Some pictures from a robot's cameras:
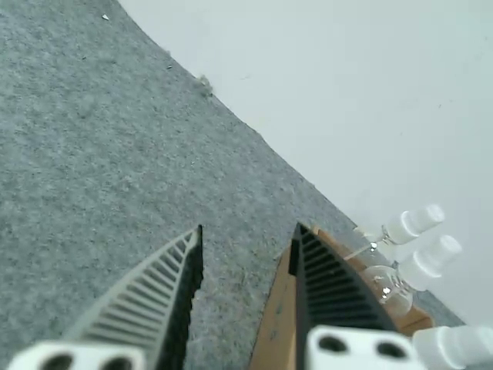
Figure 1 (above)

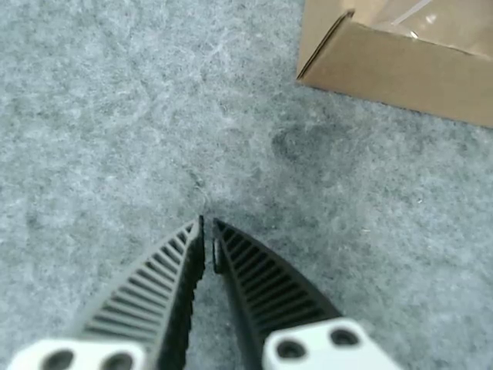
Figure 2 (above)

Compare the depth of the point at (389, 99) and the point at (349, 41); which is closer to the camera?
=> The point at (349, 41).
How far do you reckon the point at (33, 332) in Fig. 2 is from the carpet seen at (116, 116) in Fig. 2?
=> Roughly 3.5 inches.
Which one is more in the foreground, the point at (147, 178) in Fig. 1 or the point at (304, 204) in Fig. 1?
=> The point at (147, 178) in Fig. 1.
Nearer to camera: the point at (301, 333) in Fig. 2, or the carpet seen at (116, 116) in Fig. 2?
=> The point at (301, 333) in Fig. 2.
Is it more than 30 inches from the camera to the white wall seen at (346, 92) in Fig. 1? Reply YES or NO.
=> NO.
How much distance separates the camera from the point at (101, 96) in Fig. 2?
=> Roughly 5.8 inches.
